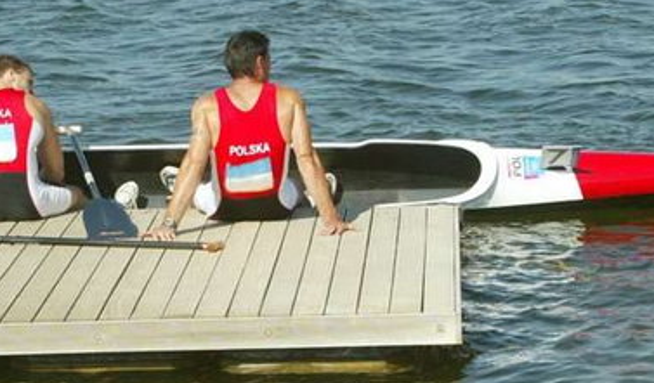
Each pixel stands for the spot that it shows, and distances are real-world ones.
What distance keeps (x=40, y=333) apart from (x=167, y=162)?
124 inches

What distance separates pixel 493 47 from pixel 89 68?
12.5ft

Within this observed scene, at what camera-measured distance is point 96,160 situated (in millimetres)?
12435

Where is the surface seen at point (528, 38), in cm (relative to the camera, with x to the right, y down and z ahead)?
(194, -147, 1930)

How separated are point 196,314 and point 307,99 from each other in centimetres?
808

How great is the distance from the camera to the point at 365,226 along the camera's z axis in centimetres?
1078

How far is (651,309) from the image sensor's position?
11.2m

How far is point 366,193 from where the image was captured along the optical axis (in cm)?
1258

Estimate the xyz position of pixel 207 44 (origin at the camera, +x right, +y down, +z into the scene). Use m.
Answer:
(-1.18, -1.45, 19.52)

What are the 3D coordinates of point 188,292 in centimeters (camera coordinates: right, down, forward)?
(-69, 50, 982)

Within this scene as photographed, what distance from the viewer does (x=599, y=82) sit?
17.5 metres

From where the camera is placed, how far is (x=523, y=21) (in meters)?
20.0

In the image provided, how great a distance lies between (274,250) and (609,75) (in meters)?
8.00

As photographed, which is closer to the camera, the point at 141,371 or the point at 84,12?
the point at 141,371

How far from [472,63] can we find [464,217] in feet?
19.1

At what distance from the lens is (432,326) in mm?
9391

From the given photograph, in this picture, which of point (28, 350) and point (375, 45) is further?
point (375, 45)

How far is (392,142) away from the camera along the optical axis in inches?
495

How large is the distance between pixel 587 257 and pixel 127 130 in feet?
17.3

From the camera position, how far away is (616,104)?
1672 centimetres

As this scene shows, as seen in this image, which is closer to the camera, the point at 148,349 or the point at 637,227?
the point at 148,349

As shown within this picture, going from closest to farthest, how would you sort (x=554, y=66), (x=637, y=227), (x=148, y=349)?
(x=148, y=349)
(x=637, y=227)
(x=554, y=66)

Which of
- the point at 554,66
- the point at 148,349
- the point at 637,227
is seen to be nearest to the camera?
the point at 148,349
